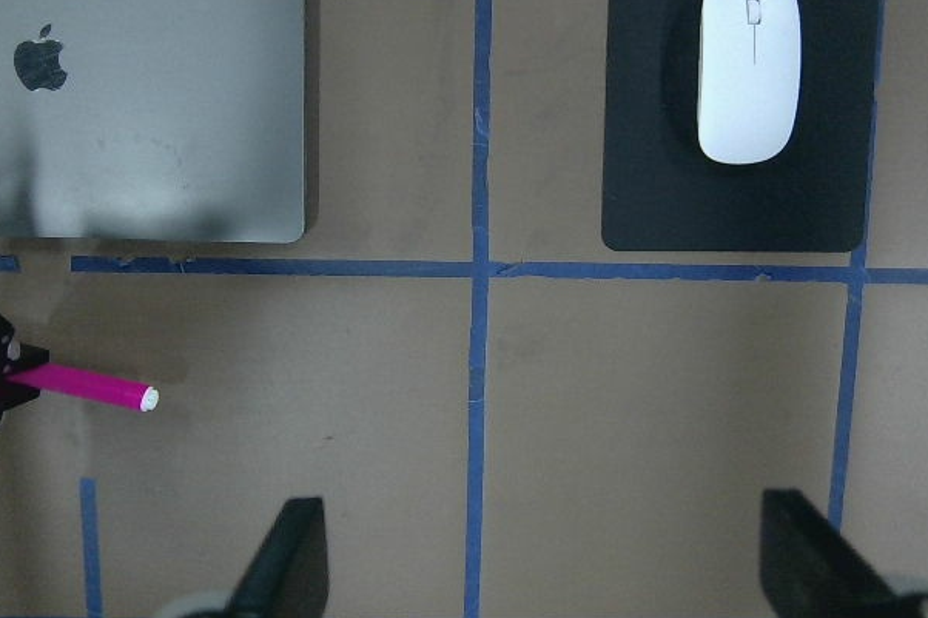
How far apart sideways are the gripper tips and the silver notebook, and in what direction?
207 mm left
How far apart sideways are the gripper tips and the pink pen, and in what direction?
261 mm left
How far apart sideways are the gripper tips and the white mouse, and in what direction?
137 mm right
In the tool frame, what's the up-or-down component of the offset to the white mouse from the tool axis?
161 mm up
